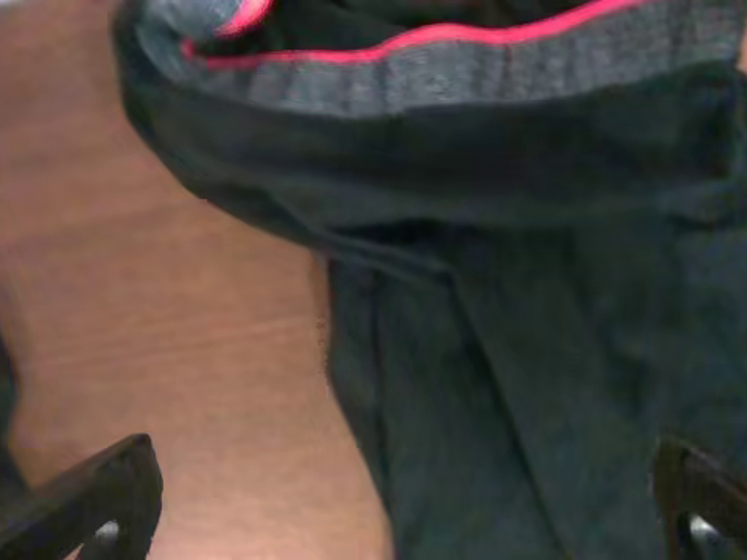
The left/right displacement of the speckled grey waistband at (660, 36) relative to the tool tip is 130mm to the right.
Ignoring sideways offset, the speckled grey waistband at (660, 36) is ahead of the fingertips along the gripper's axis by 216mm.
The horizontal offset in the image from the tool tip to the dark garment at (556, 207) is 78mm to the right.
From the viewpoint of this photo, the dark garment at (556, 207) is 262mm away.
